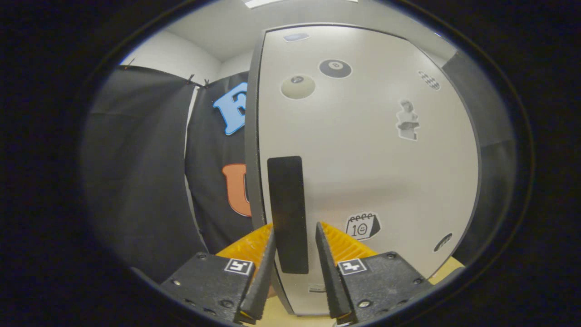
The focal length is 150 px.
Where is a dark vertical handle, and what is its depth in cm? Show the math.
Location: (288, 213)
Edges: (272, 217), (305, 214)
Size in the image = √((305 - 272)² + (217 - 214)²) = 33 px
True size ≈ 2.8 cm
Distance = focal length × true size / size in the image = 150 × 2.8 / 33 = 12.7 cm
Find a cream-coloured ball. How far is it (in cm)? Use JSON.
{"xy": [297, 86], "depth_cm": 16.1}
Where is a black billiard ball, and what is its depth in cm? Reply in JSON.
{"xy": [335, 68], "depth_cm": 15.2}
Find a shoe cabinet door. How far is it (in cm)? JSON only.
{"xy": [363, 172], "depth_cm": 15.0}
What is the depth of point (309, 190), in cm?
15.9
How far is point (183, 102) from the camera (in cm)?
74.3
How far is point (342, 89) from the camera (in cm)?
15.1
